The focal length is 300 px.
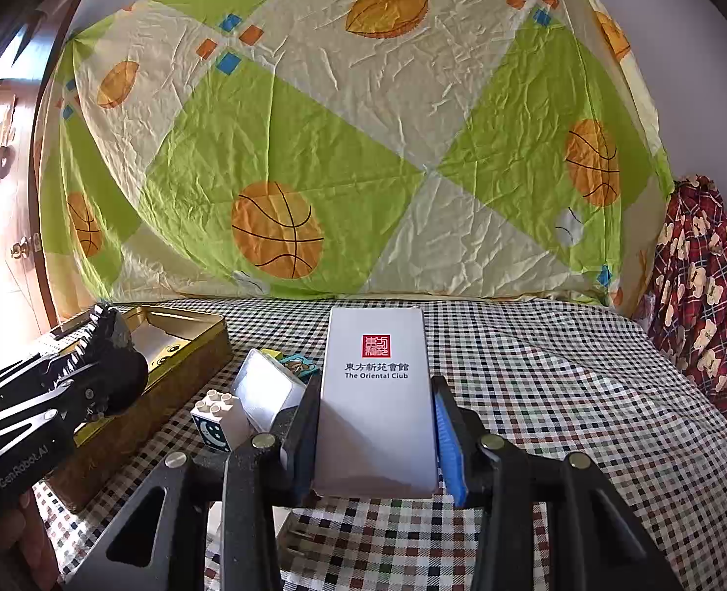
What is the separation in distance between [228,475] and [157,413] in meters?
0.23

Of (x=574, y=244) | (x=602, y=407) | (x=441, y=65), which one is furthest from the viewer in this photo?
(x=574, y=244)

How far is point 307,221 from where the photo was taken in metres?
0.45

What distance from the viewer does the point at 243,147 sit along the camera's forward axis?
0.41 metres

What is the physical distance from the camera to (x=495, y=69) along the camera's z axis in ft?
1.13

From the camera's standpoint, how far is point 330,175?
0.42m

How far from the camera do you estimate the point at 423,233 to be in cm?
44.2

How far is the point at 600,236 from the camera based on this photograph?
1.317 ft

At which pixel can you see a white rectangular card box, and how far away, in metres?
(376, 390), 0.104 metres

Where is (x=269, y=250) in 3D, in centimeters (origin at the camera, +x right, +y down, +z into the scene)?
(-14.9, -7.2, 46.0)

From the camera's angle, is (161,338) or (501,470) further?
(161,338)

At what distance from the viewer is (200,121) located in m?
0.39

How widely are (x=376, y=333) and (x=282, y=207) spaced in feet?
1.23

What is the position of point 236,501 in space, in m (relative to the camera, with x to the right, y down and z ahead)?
(-0.030, 0.046, 0.053)

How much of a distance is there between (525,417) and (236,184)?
1.615 ft

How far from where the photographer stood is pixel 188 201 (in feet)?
1.44

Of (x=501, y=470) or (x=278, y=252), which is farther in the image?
(x=278, y=252)
